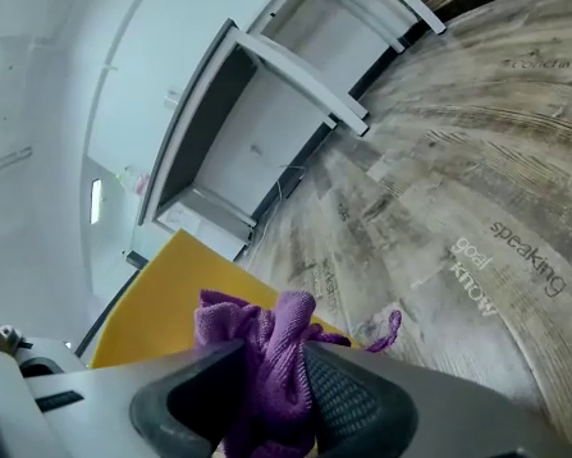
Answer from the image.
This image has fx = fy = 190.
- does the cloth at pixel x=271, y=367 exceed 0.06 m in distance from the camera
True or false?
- True.
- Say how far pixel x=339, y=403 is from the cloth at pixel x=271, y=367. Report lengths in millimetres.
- About 42 mm.
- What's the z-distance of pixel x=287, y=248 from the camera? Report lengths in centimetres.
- About 78.3 cm.
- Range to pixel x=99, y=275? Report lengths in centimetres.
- About 296.9 cm.
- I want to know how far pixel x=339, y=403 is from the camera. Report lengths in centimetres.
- About 6.1 cm.
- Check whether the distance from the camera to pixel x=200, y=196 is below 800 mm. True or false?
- False.
